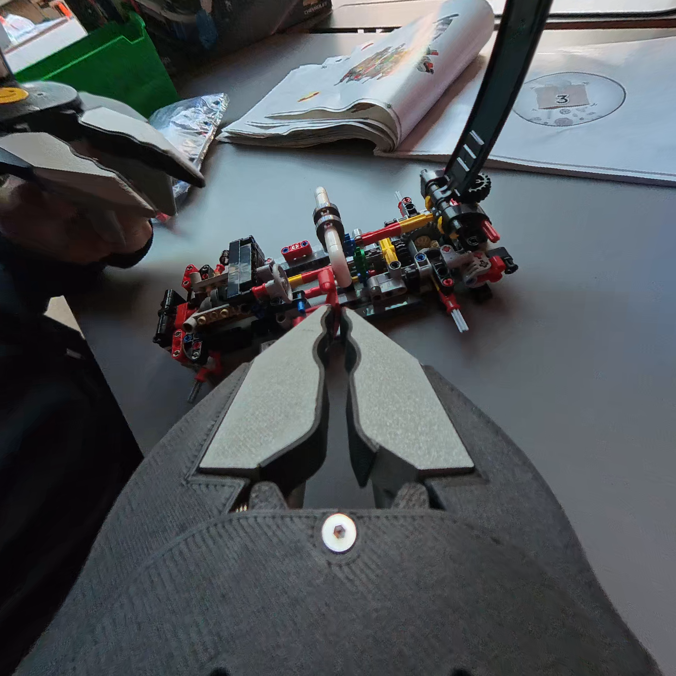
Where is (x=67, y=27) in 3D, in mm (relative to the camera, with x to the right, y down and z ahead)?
(-1022, -1169, 1070)

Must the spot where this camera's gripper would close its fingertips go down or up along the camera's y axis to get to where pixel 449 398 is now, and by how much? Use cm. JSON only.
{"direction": "down", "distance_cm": 3.2}

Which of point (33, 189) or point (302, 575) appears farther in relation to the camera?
point (33, 189)

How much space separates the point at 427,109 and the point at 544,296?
22.8 cm

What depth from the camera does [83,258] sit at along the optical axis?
0.804 feet

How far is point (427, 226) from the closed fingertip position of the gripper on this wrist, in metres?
0.089

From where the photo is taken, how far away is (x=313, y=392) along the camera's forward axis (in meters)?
0.084

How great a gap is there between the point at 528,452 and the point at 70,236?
34.6cm

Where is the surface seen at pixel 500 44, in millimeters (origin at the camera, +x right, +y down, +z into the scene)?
(65, -118, 114)

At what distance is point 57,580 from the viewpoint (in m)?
0.171

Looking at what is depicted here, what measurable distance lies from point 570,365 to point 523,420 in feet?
0.134

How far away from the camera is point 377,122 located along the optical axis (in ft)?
0.866

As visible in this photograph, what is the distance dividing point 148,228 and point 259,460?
27.4cm

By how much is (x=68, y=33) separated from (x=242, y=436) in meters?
1.679

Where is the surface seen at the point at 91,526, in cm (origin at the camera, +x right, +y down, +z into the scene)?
(-17.0, 13.0, 19.6)

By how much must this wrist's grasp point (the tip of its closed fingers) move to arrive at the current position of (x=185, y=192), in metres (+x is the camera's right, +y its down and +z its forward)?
(-0.176, -0.154, 0.175)

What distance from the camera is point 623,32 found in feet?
0.935

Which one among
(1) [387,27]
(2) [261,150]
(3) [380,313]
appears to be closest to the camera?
(3) [380,313]

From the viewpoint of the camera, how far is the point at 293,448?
0.223 feet

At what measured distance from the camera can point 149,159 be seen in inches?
7.23

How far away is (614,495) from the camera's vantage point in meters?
0.121

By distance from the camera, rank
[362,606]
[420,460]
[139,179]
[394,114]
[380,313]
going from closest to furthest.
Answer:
[362,606]
[420,460]
[380,313]
[139,179]
[394,114]

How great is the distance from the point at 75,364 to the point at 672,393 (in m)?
0.401

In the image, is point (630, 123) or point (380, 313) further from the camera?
point (630, 123)

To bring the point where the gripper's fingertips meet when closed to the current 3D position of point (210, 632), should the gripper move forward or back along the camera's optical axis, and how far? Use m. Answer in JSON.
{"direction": "back", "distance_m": 0.113}

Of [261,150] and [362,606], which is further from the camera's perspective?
[261,150]

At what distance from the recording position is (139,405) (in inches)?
8.23
